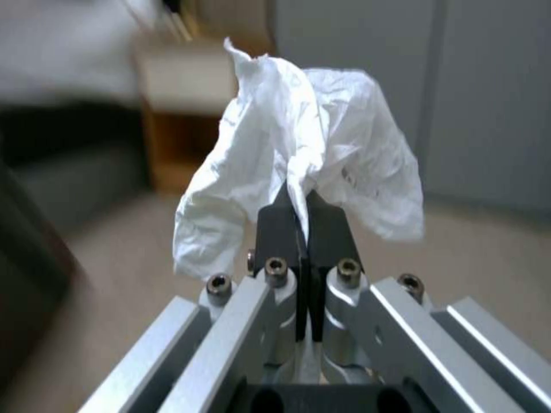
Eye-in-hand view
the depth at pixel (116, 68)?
The camera is 83.8 centimetres from pixel (116, 68).
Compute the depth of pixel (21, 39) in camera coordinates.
I'd say 63.8 centimetres.
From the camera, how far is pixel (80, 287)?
Depth: 58.2 centimetres.
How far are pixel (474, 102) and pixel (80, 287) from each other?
Around 107.1 centimetres.
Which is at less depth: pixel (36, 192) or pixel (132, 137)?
Looks like pixel (36, 192).
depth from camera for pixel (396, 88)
88.7 centimetres or so.
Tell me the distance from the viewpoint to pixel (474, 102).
Its depth is about 81.5 centimetres.
